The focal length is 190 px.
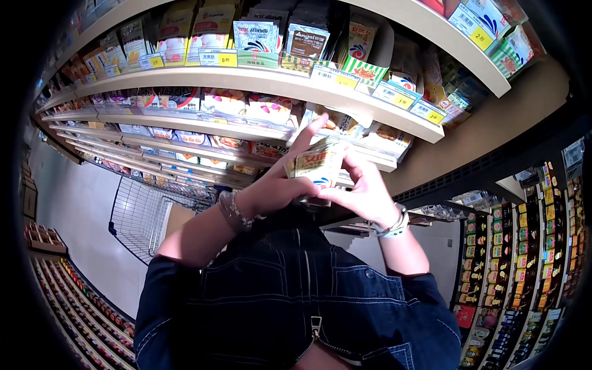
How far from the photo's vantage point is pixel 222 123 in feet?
1.481

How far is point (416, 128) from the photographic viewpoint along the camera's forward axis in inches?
12.85

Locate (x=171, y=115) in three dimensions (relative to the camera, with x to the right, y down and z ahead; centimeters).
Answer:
(-40.2, -20.1, 42.5)

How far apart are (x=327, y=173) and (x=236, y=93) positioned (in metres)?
0.323

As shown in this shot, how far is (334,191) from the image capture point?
9.52 inches

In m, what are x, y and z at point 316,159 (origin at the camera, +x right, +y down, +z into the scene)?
(0.009, -0.026, 0.207)

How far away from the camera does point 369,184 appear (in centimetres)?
23.0

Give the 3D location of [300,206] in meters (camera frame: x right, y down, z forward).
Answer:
(-0.030, 0.094, 0.760)

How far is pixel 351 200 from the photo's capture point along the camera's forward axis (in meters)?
0.236

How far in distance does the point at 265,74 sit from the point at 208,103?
199 mm

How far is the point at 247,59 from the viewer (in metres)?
0.263

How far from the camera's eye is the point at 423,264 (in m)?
0.287

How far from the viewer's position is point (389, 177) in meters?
0.552

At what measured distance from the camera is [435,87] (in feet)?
0.897

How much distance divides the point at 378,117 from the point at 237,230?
310 mm
